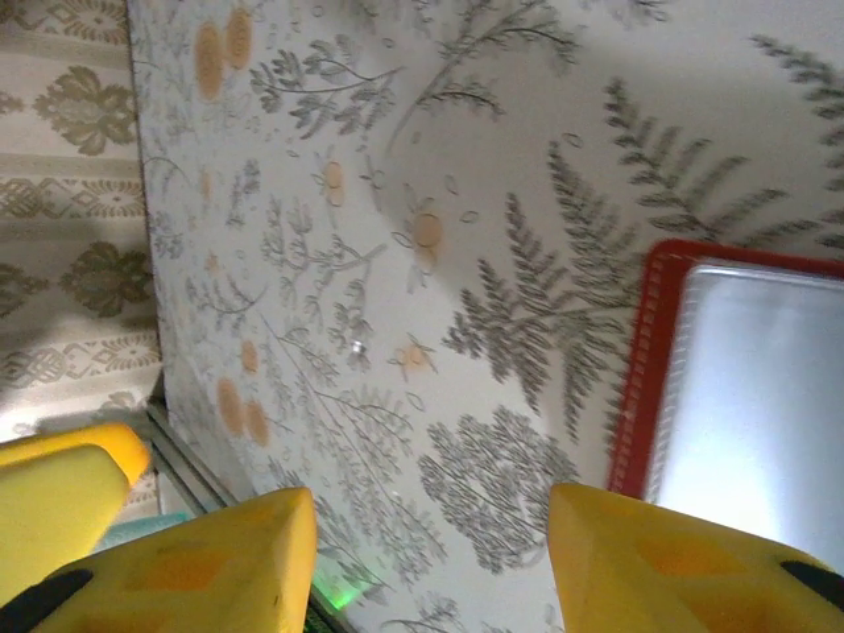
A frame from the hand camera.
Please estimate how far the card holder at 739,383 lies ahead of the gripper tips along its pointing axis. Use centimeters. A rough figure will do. 2 cm.
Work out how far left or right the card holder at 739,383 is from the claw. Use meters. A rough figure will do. 0.06 m right, more or less.
